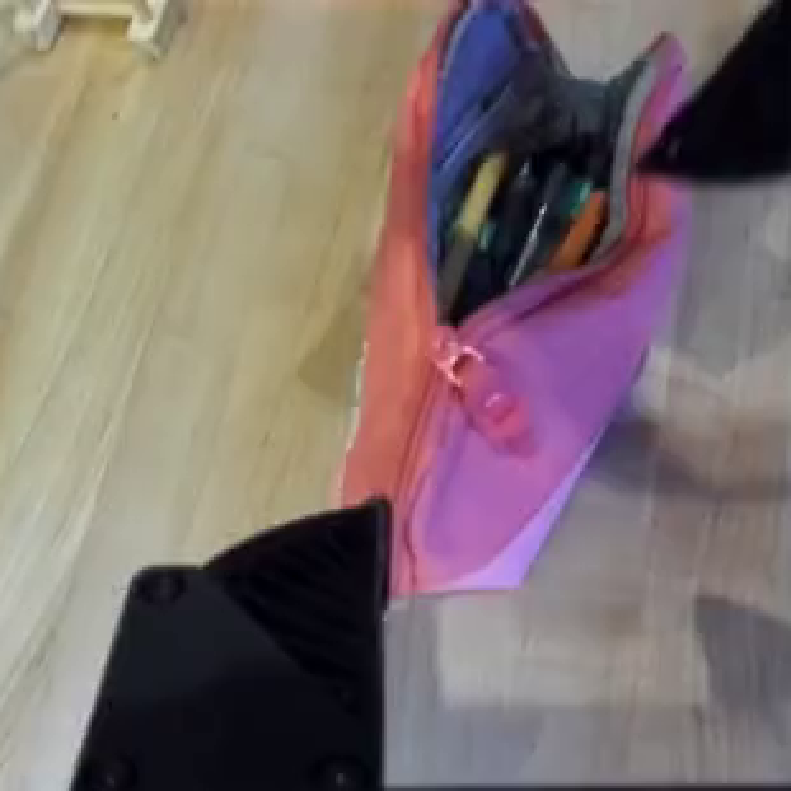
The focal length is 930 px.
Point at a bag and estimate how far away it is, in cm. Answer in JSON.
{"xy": [494, 390], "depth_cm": 30.1}
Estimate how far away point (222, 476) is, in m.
0.39
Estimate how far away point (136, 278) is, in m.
0.43
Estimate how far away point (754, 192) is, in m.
0.40
